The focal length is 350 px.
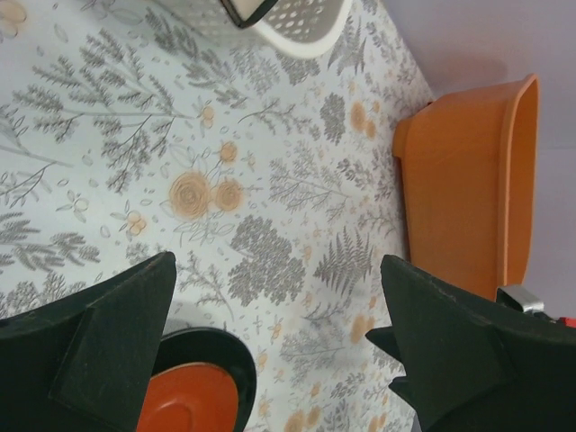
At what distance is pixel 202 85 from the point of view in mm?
291

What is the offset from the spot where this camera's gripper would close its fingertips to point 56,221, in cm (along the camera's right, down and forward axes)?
(-14.0, -1.6, 7.0)

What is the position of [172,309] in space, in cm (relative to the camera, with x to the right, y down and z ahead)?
(-8.9, 7.4, 28.9)

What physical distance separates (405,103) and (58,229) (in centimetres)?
55.4

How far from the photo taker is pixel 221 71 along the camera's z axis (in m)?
0.30

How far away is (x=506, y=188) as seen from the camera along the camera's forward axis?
1.517 ft

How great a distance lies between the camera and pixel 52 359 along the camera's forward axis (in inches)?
2.77

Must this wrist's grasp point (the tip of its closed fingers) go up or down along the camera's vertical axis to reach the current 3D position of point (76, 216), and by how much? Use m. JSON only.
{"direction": "up", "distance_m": 0.020}

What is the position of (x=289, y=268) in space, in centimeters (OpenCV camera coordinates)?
(1.0, 5.6, 40.0)

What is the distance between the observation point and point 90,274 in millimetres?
238

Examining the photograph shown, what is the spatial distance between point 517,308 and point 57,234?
0.42m

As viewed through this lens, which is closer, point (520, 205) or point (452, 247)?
point (452, 247)

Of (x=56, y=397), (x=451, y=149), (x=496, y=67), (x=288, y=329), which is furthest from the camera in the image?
(x=496, y=67)

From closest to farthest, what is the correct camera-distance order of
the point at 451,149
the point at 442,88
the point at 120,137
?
the point at 120,137, the point at 451,149, the point at 442,88

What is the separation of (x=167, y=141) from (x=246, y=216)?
4.14 inches

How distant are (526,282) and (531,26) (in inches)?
20.56

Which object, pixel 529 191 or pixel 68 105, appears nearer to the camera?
pixel 68 105

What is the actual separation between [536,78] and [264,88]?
0.50 metres

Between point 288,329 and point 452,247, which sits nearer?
point 288,329

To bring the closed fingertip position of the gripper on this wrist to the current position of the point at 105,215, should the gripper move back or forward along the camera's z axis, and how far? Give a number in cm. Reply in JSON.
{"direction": "forward", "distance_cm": 9.3}

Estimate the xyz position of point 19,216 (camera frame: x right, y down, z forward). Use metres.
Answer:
(-0.154, -0.002, 0.205)

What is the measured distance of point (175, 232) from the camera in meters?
0.28

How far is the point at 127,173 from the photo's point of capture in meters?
0.25

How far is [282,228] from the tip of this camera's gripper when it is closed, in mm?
235

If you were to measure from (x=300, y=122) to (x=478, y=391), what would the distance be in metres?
0.35

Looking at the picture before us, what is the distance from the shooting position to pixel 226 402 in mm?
295

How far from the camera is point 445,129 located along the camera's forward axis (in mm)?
513
